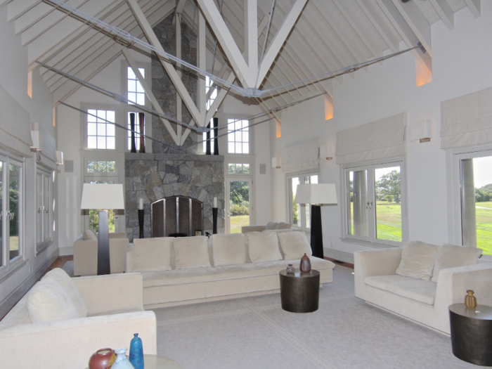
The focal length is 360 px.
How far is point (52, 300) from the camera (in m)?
2.305
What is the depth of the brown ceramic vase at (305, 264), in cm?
430.1
